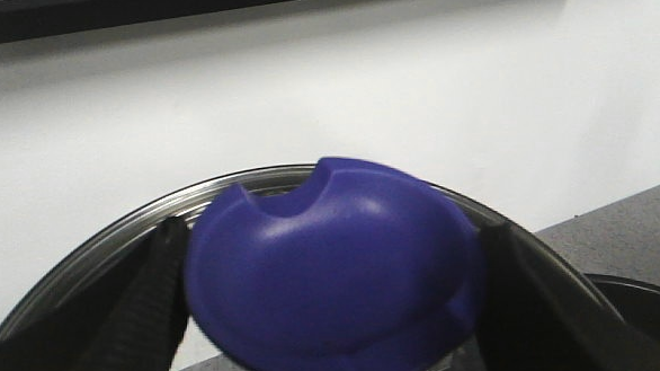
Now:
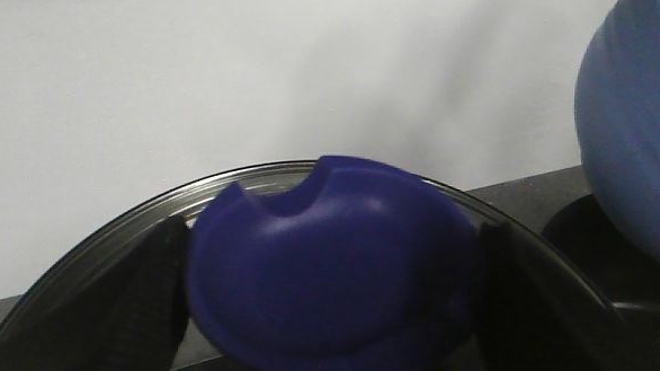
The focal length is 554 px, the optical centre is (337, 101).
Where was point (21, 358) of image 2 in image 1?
on the gripper
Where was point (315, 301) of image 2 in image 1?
moved
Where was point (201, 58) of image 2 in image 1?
[139, 184]
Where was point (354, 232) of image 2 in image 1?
moved
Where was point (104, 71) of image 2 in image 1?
[42, 209]
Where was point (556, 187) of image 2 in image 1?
hidden
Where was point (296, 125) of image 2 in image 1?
hidden
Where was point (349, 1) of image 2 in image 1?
[279, 115]
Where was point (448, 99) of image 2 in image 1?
hidden
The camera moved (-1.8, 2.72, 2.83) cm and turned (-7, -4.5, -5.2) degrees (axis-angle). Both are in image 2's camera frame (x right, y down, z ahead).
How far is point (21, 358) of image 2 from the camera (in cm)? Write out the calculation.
In image 1: it moves with the camera, so can't triangulate
Depth ≈ 6.4 cm
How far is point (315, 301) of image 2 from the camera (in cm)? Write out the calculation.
In image 1: it moved, so can't triangulate
Depth ≈ 11.5 cm
